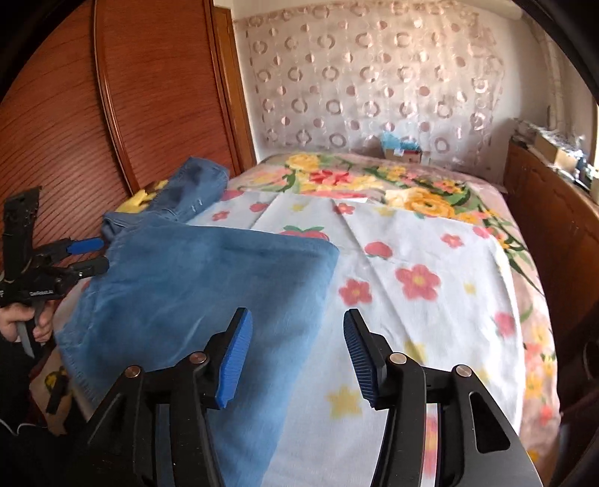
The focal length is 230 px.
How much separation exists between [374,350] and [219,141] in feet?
4.315

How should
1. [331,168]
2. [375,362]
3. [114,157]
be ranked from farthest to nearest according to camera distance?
[331,168], [114,157], [375,362]

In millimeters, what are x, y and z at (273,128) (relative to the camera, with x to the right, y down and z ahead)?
(-222, -1219, 1979)

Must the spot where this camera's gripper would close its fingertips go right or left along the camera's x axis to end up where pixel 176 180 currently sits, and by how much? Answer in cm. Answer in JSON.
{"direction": "left", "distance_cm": 26.9}

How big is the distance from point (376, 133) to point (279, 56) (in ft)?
3.527

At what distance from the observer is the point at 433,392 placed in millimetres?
65

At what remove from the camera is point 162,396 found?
0.062m

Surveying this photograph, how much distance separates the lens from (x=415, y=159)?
1499mm

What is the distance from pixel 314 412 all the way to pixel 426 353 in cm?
13.7

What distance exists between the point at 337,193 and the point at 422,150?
1.055 m

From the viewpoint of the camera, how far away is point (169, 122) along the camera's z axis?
0.801 metres

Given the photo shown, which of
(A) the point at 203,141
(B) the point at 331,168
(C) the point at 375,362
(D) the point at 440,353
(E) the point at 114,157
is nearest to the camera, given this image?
(C) the point at 375,362

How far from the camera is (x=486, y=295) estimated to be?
26.2 centimetres

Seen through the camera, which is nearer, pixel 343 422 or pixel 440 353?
pixel 343 422

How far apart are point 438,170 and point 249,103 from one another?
5.771 feet

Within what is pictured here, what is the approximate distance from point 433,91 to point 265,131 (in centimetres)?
156.4

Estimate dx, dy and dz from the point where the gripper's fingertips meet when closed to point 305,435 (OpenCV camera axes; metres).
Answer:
(0.006, 0.120, 0.034)

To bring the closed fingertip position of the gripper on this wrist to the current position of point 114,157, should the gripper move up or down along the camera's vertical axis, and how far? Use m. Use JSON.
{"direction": "up", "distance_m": 0.414}

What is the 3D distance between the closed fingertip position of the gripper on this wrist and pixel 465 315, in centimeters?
25.3

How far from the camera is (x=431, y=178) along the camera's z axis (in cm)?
109.2

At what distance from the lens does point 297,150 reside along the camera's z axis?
205.2cm

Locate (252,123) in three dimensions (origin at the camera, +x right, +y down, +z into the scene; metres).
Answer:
(-0.439, -1.317, 2.004)

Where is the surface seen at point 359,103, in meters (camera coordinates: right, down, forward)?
(0.498, -1.236, 1.550)

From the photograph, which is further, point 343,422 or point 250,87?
point 250,87

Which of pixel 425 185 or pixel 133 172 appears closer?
pixel 133 172

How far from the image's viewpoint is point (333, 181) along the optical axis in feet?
3.742

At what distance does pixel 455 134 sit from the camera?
1.353 metres
